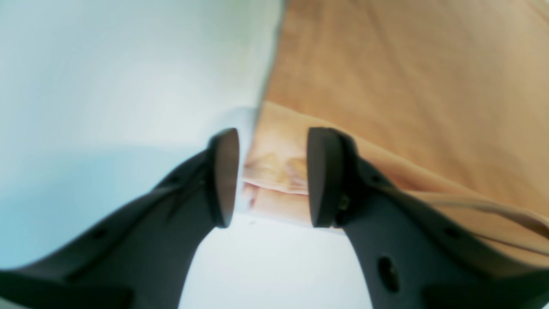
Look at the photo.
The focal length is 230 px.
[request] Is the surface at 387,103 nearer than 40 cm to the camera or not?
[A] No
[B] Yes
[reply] B
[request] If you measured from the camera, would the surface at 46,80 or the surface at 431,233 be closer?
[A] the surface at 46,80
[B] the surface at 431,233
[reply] B
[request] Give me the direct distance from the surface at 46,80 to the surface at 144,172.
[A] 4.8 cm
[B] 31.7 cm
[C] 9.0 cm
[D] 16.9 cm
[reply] C
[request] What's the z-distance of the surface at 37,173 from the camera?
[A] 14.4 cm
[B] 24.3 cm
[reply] A
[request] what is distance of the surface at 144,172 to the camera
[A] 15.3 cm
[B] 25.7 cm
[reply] A
